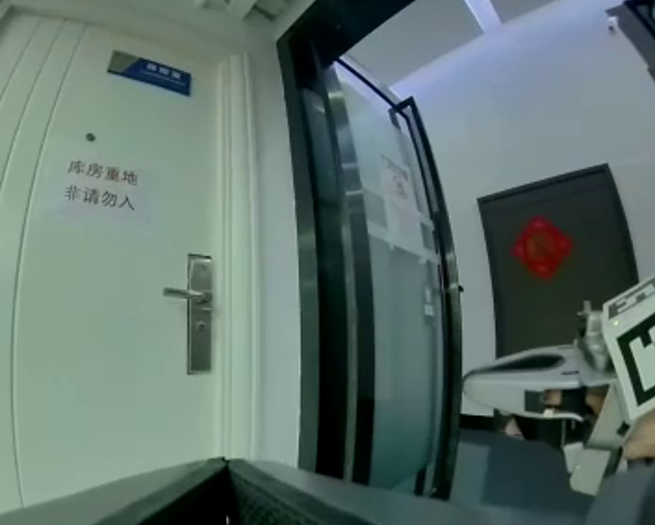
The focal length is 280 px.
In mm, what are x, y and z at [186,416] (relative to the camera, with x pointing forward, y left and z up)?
(594, 351, -405)

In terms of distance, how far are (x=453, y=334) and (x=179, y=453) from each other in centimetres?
140.6

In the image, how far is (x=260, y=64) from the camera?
1259 mm

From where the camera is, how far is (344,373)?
86.3cm

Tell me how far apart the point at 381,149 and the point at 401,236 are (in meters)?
0.460

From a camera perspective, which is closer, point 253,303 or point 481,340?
point 253,303

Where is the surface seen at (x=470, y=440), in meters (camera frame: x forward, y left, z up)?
(3.208, -1.979, -2.121)

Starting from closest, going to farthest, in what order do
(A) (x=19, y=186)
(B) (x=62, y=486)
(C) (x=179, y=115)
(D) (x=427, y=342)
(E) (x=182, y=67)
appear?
(B) (x=62, y=486) → (A) (x=19, y=186) → (C) (x=179, y=115) → (E) (x=182, y=67) → (D) (x=427, y=342)

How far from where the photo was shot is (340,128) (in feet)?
3.886

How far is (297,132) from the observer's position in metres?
1.186

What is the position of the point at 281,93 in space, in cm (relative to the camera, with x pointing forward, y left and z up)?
(129.6, 17.5, 82.1)

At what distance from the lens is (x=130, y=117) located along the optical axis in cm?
70.4

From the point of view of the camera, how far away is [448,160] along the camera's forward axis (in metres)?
4.231

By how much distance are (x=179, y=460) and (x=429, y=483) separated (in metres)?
1.343

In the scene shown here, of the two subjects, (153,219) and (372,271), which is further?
(372,271)

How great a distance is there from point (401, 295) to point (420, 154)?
109.6 centimetres

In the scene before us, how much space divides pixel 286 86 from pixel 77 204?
1139 mm

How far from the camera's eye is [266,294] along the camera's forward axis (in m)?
0.880

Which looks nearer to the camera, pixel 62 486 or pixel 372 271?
pixel 62 486

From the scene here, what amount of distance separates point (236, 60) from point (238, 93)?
240mm

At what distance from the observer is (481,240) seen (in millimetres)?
3782

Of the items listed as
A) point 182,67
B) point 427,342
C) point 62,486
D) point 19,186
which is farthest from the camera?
point 427,342

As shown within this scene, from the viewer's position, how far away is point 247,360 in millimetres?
737
